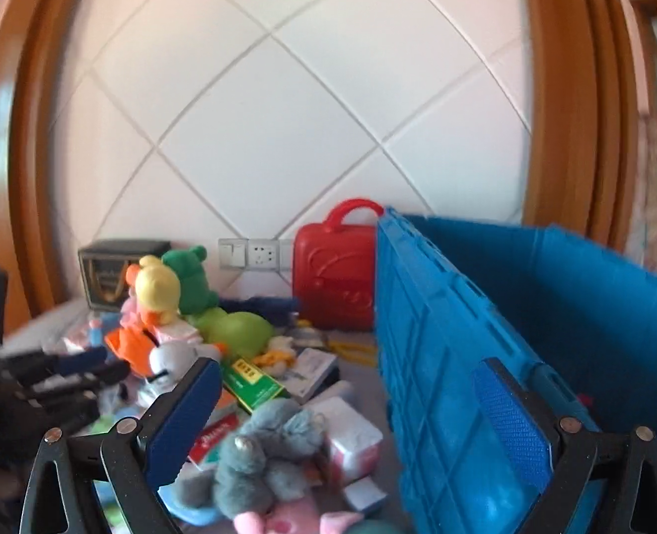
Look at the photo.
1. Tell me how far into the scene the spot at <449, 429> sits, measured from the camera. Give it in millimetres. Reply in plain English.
The estimated depth of the spot at <449, 429> from the camera is 166 millimetres.
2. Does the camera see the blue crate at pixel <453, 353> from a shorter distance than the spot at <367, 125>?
Yes.
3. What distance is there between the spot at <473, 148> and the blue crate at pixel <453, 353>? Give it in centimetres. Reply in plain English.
distance from the spot at <473, 148> to the blue crate at pixel <453, 353> is roughly 75.7 centimetres
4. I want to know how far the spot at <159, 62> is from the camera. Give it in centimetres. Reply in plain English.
The spot at <159, 62> appears at a camera distance of 60.3 centimetres.
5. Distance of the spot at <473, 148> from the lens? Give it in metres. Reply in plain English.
The distance between the lens and the spot at <473, 148> is 0.738 metres.
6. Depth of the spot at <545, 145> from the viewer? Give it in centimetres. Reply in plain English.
The spot at <545, 145> is at a depth of 62.4 centimetres.
